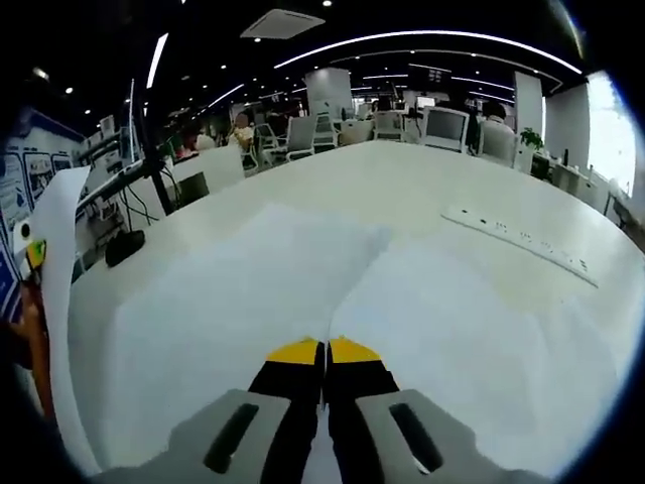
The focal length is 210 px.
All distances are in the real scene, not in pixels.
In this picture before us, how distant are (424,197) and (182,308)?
0.348 meters

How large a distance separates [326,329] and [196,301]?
0.401 ft

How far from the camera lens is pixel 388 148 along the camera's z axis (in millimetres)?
654

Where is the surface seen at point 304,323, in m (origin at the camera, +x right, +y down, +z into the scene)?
(-0.013, 0.055, 0.142)

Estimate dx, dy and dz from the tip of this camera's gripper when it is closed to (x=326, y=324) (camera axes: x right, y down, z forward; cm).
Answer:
(-0.9, 0.0, 1.3)

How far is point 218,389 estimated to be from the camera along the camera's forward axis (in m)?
0.099

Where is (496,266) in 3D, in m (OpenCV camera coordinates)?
(0.173, 0.022, 0.158)

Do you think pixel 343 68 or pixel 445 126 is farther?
pixel 343 68

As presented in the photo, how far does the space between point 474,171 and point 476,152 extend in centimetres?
179.7

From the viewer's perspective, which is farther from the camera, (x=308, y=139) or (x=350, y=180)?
(x=308, y=139)

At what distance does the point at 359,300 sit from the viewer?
0.506 ft

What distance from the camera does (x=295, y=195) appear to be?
13.85 inches

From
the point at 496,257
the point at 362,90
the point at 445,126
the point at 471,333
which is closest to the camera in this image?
the point at 471,333

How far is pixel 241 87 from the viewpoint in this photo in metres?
4.262

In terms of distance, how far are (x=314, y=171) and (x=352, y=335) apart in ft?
1.319

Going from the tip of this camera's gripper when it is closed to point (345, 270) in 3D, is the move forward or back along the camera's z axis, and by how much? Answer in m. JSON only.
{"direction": "forward", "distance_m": 0.056}

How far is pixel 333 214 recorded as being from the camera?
0.903 feet

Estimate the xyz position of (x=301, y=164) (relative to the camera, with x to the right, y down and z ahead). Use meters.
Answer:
(-0.057, -0.216, 0.544)

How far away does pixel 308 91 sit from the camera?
4.945 meters

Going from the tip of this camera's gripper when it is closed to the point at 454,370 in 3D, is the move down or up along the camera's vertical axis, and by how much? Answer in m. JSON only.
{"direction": "down", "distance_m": 0.022}

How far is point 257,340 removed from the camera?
0.433 feet

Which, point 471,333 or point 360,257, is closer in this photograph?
point 471,333

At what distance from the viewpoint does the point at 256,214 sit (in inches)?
12.02

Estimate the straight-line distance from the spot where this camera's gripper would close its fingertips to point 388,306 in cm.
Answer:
4.3

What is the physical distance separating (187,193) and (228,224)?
1.673m

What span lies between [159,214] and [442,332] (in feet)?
5.805

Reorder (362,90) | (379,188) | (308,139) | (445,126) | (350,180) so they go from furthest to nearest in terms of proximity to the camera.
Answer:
(362,90)
(308,139)
(445,126)
(350,180)
(379,188)
